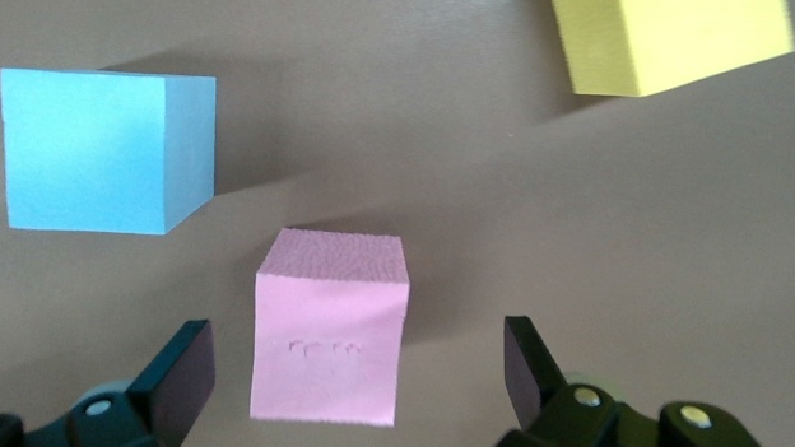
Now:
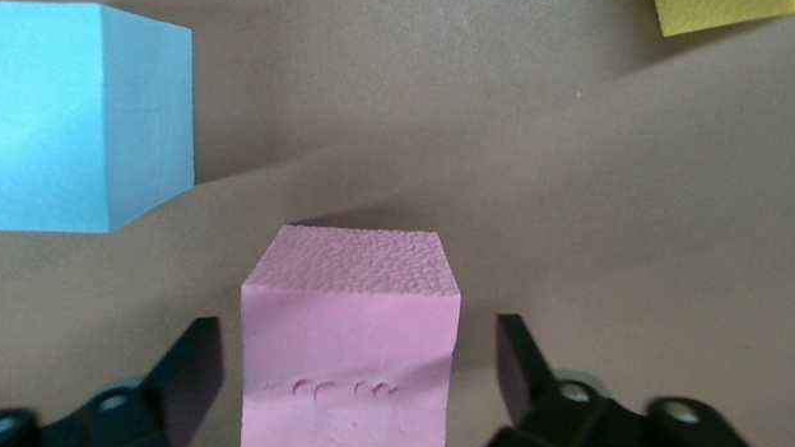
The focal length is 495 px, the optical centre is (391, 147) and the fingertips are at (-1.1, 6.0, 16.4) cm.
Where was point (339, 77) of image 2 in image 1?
[328, 117]
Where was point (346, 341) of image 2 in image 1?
[328, 314]
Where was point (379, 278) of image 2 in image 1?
[353, 270]
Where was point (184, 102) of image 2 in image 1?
[209, 134]
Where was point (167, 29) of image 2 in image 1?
[201, 83]
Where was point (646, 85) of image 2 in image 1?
[561, 130]
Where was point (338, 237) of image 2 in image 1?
[324, 239]
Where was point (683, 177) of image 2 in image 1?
[589, 199]
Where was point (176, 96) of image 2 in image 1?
[205, 130]
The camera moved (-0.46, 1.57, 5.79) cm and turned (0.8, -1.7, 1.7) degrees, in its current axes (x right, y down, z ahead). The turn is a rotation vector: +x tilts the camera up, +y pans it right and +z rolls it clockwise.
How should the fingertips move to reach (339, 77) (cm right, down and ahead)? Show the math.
In image 1: (328, 117)
Lens distortion: small
Corrected for the turn = (328, 117) rotated by (-0.8, 1.7, -1.7) degrees = (342, 126)
Disparity in y = 126 - 77 = 49 px
Pixels from centre = 126 - 147 = -21 px
Depth = (focal length × move down - pixels from centre × move ahead) / disparity = (495 × 1.57 - (-21) × 5.79) / 49 = (777.15 - (-121.59)) / 49 = 898.74 / 49 = 18.3 cm
Right of the camera = (x - centre x) × depth / focal length = (339 - 391) × 18.3 / 495 = -1.9 cm
Down from the camera = (y - centre y) × depth / focal length = (77 - 147) × 18.3 / 495 = -2.6 cm
Offset = (right, down, depth) - fingertips = (-1.9, -2.6, 18.3) - (-1.1, 6.0, 16.4) = (-0.8, -8.6, 1.9) cm
Between the fingers? no
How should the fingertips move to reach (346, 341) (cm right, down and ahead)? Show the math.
In image 1: (328, 314)
Lens distortion: small
Corrected for the turn = (328, 314) rotated by (-0.8, 1.7, -1.7) degrees = (348, 323)
Disparity in y = 323 - 341 = -18 px
Pixels from centre = 323 - 147 = 176 px
Depth = (focal length × move down - pixels from centre × move ahead) / disparity = (495 × 1.57 - 176 × 5.79) / (-18) = (777.15 - 1019.04) / (-18) = -241.89 / (-18) = 13.4 cm
Right of the camera = (x - centre x) × depth / focal length = (346 - 391) × 13.4 / 495 = -1.2 cm
Down from the camera = (y - centre y) × depth / focal length = (341 - 147) × 13.4 / 495 = 5.3 cm
Offset = (right, down, depth) - fingertips = (-1.2, 5.3, 13.4) - (-1.1, 6.0, 16.4) = (-0.1, -0.7, -3.0) cm
Between the fingers? maybe
